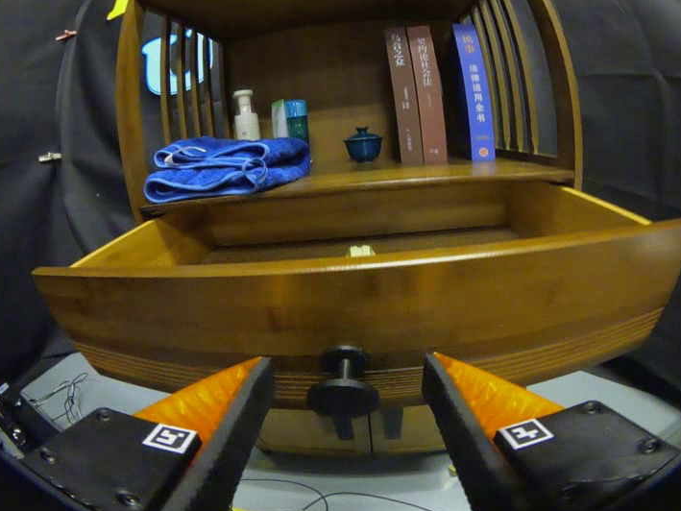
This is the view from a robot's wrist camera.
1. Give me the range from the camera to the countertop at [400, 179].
12 in.
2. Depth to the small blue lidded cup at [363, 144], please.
20 in.
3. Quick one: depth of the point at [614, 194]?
23 in.
